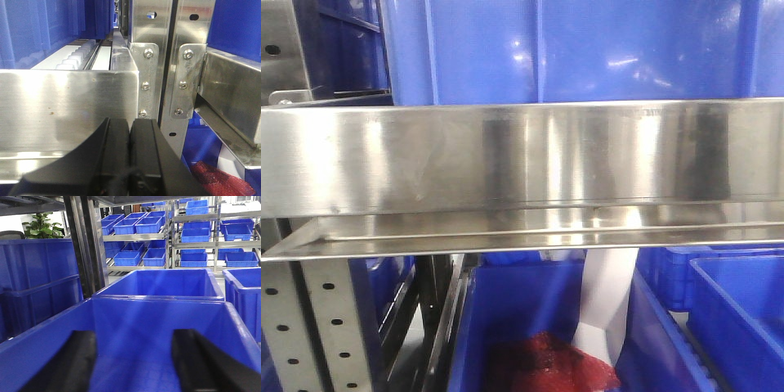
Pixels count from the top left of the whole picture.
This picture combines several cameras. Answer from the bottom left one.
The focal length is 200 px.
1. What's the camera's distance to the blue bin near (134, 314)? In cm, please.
50.6 centimetres.
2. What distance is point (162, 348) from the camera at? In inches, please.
19.7 inches.
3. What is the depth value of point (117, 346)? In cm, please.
53.3 centimetres.
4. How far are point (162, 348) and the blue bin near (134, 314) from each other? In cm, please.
10.7 centimetres.
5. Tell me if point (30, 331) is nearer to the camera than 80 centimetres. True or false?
True.
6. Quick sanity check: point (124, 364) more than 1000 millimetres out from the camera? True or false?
False.
